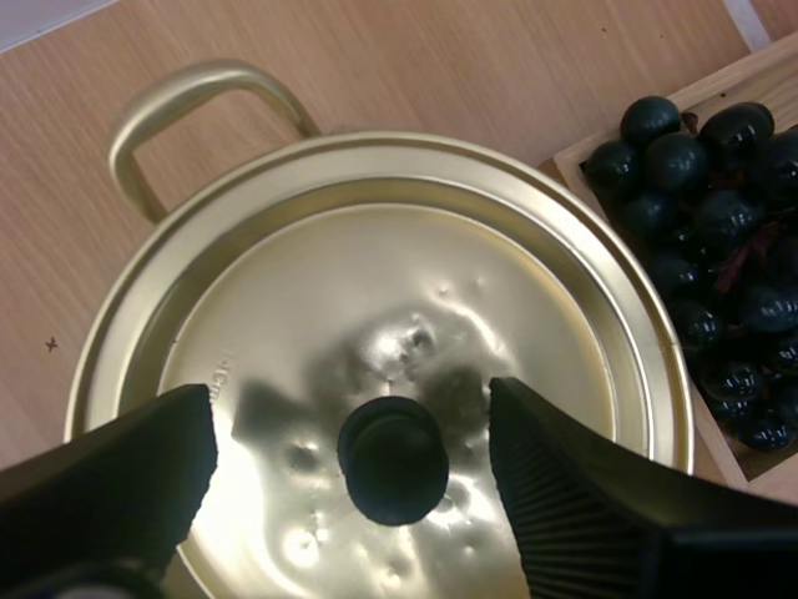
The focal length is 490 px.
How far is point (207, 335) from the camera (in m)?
0.14
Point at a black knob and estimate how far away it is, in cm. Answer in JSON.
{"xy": [393, 458], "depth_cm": 10.7}
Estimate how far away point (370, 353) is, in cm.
13.5
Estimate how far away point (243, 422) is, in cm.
13.4
